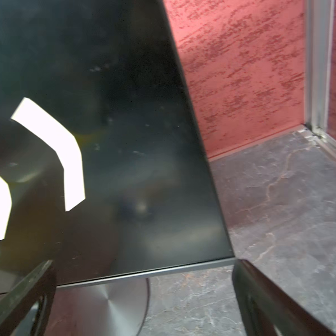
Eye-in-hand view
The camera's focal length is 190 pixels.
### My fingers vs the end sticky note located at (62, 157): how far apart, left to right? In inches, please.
2.4 in left.

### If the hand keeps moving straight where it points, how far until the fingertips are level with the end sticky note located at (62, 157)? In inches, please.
2.5 in.

